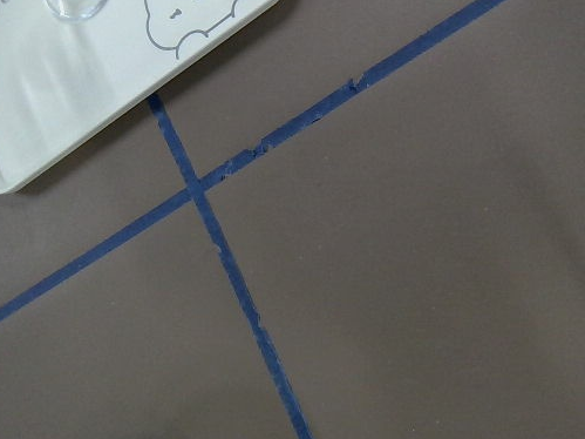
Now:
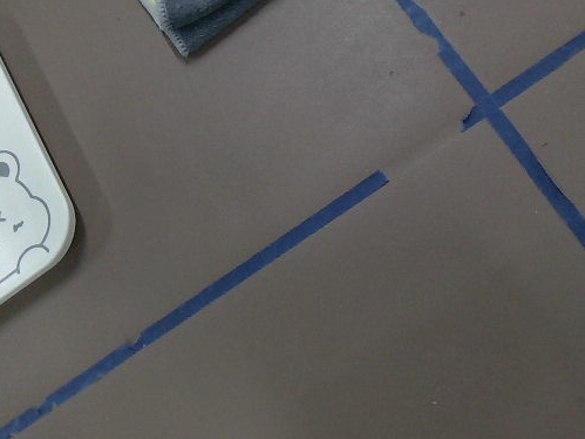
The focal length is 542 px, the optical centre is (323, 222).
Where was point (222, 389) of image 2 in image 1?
[453, 126]
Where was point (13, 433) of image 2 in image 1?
[227, 174]
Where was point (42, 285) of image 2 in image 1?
[258, 29]
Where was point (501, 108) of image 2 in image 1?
out of view
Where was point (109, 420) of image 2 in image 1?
[328, 160]
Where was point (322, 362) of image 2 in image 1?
[573, 96]
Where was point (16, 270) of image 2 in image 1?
[231, 14]
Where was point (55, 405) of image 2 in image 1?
[271, 146]
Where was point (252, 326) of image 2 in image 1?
[492, 62]
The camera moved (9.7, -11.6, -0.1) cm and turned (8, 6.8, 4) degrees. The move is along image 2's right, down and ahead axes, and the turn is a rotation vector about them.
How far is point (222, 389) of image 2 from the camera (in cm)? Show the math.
In image 1: (453, 126)
Lens distortion: small
Corrected for the turn = (453, 126) rotated by (-8, -6.8, -4) degrees = (381, 198)
Parallax in y = 198 − 389 = -191 px
Pixels from centre = 198 − 222 = -24 px
Depth = (focal length × move down − pixels from centre × move ahead) ÷ parallax = (542 × (-11.6) − (-24) × (-0.1)) ÷ (-191) = (-6287.2 − 2.4) ÷ (-191) = -6289.6 ÷ (-191) = 32.9 cm
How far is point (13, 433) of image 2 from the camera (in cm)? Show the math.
In image 1: (227, 174)
Lens distortion: small
Corrected for the turn = (227, 174) rotated by (-8, -6.8, -4) degrees = (159, 259)
Parallax in y = 259 − 433 = -174 px
Pixels from centre = 259 − 222 = 37 px
Depth = (focal length × move down − pixels from centre × move ahead) ÷ parallax = (542 × (-11.6) − 37 × (-0.1)) ÷ (-174) = (-6287.2 − (-3.7)) ÷ (-174) = -6283.5 ÷ (-174) = 36.1 cm
